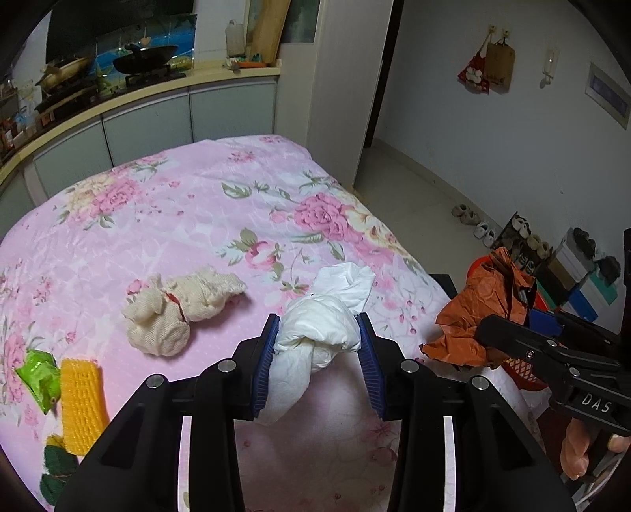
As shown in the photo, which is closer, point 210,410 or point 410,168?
point 210,410

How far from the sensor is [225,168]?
31.4 cm

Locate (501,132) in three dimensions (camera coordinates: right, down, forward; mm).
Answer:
(1345, -937, 1171)

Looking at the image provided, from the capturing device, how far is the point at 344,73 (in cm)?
69.9

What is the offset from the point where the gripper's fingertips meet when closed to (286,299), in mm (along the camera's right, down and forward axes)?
(-22, -5, 59)

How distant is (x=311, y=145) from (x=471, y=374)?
0.934 meters

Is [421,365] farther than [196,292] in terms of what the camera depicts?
No

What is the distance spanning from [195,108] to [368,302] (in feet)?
3.220

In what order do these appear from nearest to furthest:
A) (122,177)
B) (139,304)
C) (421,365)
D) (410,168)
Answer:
(421,365) → (139,304) → (122,177) → (410,168)

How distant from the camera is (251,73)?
743 mm

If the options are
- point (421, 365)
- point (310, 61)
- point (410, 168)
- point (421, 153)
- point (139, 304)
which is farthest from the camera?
point (410, 168)

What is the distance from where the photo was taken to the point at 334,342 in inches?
3.89

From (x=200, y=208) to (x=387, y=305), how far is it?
0.220 m

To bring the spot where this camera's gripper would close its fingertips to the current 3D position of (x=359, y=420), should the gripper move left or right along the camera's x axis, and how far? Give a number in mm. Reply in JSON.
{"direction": "right", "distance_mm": 30}

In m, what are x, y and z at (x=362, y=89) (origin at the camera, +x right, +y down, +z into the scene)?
(0.192, -0.697, 0.789)

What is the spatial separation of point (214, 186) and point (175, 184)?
60 mm

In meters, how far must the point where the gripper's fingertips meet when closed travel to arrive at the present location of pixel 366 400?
0.070

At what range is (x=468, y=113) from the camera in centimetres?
131.9

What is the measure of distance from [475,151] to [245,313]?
2.010m

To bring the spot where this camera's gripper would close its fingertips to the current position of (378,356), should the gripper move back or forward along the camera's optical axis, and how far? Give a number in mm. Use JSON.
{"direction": "back", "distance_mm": 46}

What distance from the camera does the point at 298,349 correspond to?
0.328 ft

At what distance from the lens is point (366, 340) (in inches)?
3.81

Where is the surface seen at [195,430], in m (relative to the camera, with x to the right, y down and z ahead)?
(-0.032, 0.045, 0.047)

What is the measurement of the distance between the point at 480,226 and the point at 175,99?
76.21 inches

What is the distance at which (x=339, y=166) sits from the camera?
3.462 feet

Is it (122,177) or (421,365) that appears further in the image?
(122,177)

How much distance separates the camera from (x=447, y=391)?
0.215 feet
